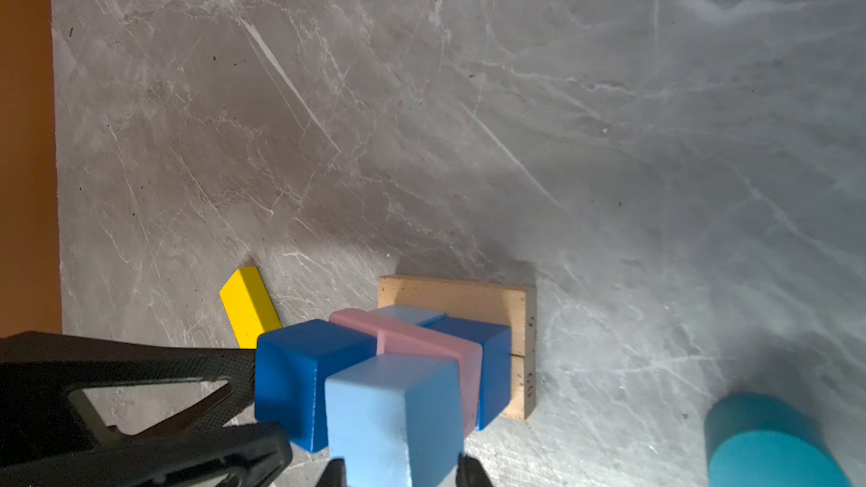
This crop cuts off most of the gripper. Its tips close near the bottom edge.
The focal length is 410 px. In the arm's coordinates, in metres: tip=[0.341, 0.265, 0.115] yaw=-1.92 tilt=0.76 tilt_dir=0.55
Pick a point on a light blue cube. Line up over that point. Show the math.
Light blue cube: at (395, 423)
Going straight down, the gripper lands at: (438, 446)
Offset right in the picture ≈ -0.008 m
Offset up in the picture ≈ 0.007 m
Picture right, in the arm's axes = (cos(yaw), sin(yaw)) = (cos(-1.92), sin(-1.92)) = (-0.342, -0.940)
Picture up, in the arm's axes = (-sin(yaw), cos(yaw)) = (0.940, -0.342)
Move = offset right · picture right + offset up · picture up = -0.008 · (-0.342, -0.940) + 0.007 · (0.940, -0.342) = (0.009, 0.005) m
Target = tip + move = (0.341, 0.265) + (0.009, 0.005) = (0.350, 0.270) m
Length of the move = √(0.009² + 0.005²) = 0.010 m
Already lined up (within 0.02 m)? 0.010 < 0.02, so yes
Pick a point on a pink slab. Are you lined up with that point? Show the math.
Pink slab: at (419, 344)
Going straight down, the gripper lands at: (438, 446)
Offset right in the picture ≈ -0.020 m
Offset up in the picture ≈ 0.018 m
Picture right, in the arm's axes = (cos(yaw), sin(yaw)) = (cos(-1.92), sin(-1.92)) = (-0.342, -0.940)
Picture up, in the arm's axes = (-sin(yaw), cos(yaw)) = (0.940, -0.342)
Move = offset right · picture right + offset up · picture up = -0.020 · (-0.342, -0.940) + 0.018 · (0.940, -0.342) = (0.024, 0.013) m
Target = tip + move = (0.341, 0.265) + (0.024, 0.013) = (0.365, 0.278) m
Length of the move = √(0.024² + 0.013²) = 0.027 m
Lined up (within 0.02 m)? 0.027 ≥ 0.02, so no
